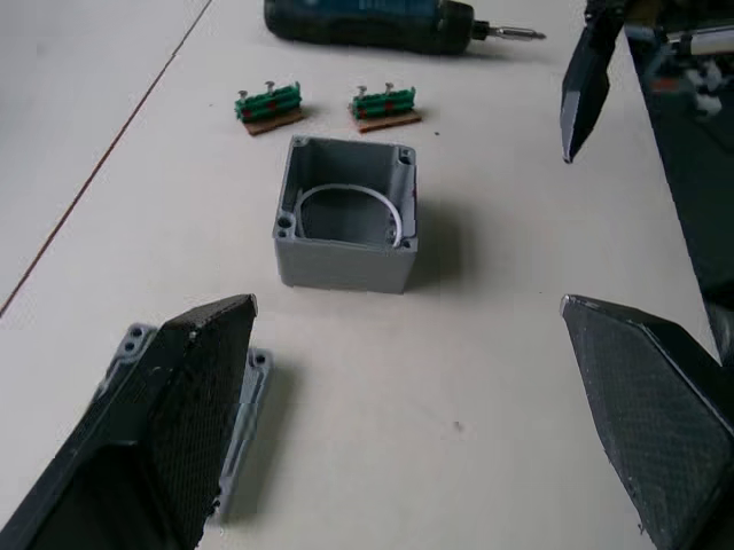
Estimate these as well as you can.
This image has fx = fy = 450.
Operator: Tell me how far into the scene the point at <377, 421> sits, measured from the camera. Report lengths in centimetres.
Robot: 21.2 cm
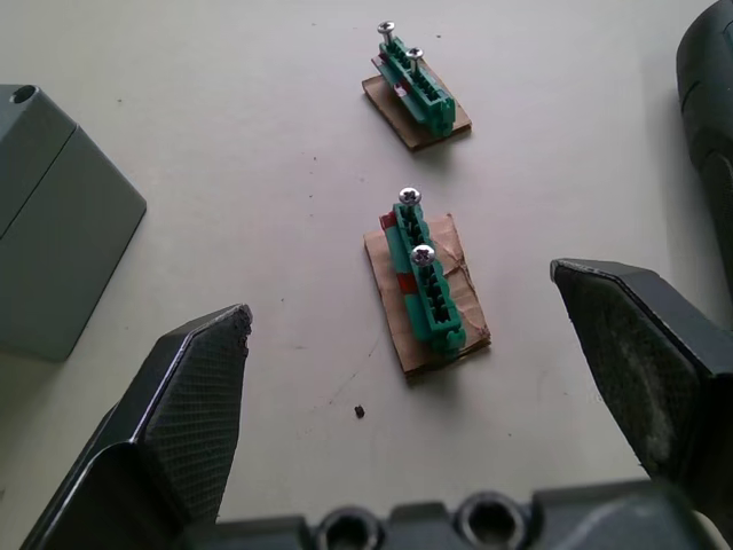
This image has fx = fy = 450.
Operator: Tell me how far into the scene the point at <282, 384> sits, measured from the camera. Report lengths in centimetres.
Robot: 12.2 cm
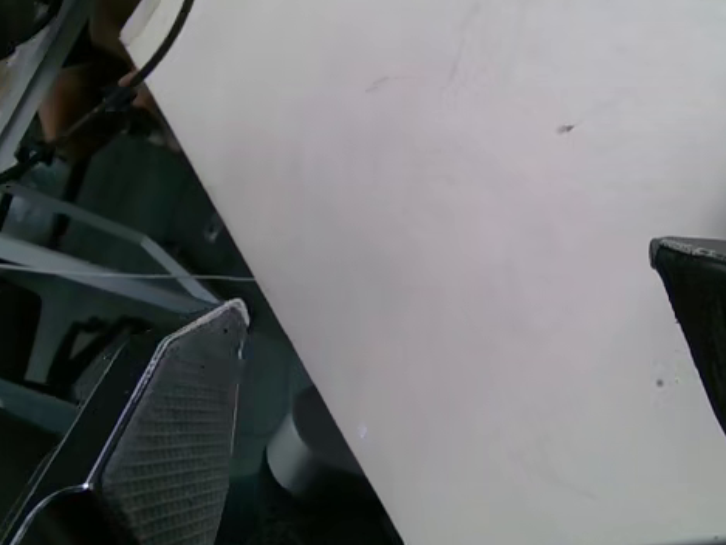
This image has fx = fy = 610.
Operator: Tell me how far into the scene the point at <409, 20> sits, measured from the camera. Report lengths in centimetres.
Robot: 31.3 cm
